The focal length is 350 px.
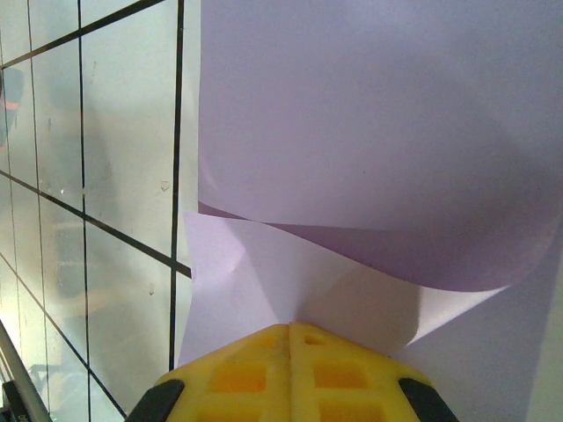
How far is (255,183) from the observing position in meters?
0.102

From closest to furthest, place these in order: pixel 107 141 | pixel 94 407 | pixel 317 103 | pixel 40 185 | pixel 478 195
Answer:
1. pixel 478 195
2. pixel 317 103
3. pixel 107 141
4. pixel 94 407
5. pixel 40 185

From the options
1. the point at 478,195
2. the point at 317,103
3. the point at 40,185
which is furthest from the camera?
the point at 40,185

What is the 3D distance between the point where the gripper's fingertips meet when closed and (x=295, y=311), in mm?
8

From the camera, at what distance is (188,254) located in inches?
5.11

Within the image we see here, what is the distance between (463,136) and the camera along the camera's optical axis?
0.063m

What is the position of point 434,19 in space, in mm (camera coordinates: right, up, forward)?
(29, 37, 65)

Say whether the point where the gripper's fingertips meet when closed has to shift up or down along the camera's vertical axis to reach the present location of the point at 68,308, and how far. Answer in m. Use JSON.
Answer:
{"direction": "down", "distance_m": 0.031}

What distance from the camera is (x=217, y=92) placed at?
0.361 feet

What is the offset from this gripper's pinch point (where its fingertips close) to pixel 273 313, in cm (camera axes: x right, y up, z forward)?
(-0.4, 0.6, 0.7)

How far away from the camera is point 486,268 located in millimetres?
63

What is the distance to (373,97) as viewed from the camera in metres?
0.075

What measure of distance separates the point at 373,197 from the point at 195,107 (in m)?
0.073

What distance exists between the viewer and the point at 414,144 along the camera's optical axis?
70mm

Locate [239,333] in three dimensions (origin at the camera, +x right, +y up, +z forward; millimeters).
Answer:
(-13, -38, 112)

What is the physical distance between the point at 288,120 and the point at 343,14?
0.090 ft

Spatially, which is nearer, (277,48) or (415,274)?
(415,274)

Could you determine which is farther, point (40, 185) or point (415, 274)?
point (40, 185)

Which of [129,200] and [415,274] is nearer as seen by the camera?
[415,274]

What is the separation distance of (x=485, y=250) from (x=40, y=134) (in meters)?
0.292

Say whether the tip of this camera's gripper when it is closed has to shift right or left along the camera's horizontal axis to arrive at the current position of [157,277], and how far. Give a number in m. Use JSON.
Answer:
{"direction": "left", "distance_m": 0.055}

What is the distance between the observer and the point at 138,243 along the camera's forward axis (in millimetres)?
157

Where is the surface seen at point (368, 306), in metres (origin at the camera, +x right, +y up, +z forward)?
(0.020, -0.021, 0.079)

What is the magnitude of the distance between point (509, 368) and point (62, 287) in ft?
0.883

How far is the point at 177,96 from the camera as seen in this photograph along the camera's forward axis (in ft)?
0.412

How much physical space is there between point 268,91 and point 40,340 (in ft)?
1.108

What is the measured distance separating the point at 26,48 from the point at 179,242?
235 mm
